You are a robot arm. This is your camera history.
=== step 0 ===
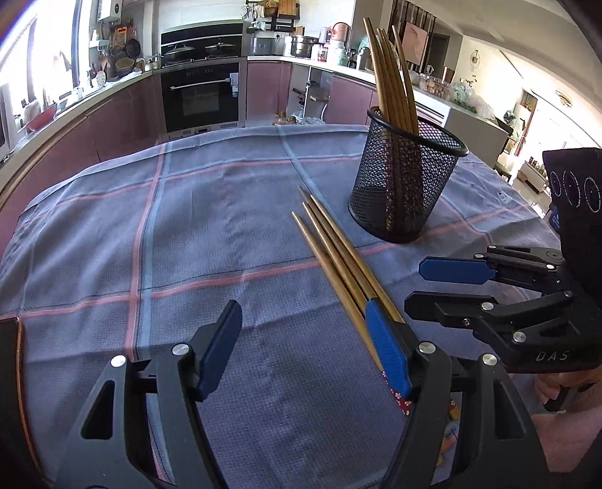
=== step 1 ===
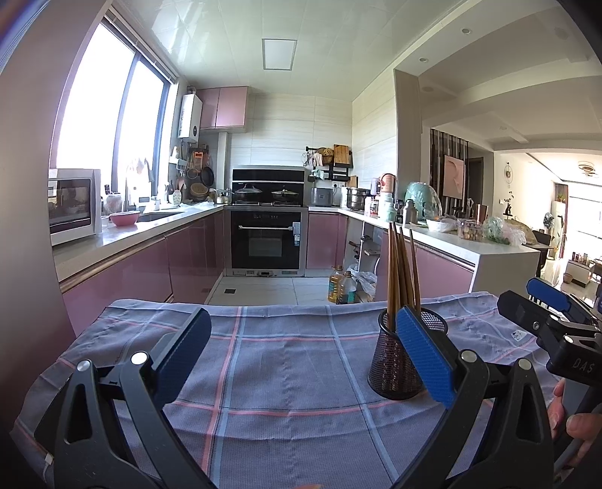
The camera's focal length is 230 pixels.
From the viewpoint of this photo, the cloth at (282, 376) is 27.3 centimeters away.
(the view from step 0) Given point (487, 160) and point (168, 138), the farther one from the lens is point (168, 138).
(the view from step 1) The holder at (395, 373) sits 22.9 centimeters from the camera.
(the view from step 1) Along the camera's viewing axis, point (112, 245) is 56.7 centimeters out.
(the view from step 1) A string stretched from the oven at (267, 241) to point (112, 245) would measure 194.6 centimeters.
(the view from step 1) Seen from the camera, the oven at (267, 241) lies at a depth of 249.8 centimeters.
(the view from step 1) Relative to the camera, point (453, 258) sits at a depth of 79.9 centimeters.
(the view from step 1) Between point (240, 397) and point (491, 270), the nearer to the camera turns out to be point (240, 397).
